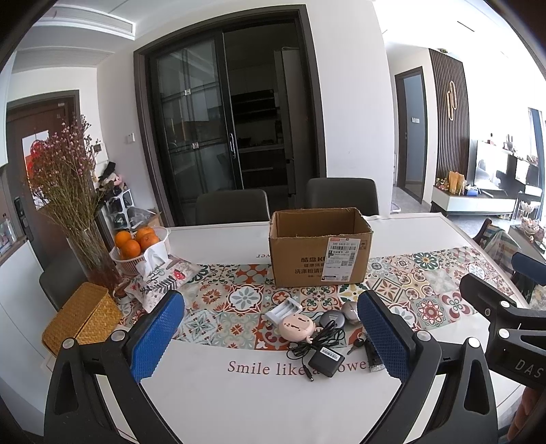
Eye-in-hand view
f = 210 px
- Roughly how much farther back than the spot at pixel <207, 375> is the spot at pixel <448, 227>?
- 0.340 metres.
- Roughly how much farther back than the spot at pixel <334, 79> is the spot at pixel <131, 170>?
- 0.472 metres.
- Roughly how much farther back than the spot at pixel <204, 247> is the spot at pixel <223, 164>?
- 0.982 metres.
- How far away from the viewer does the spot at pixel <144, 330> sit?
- 0.072 metres.
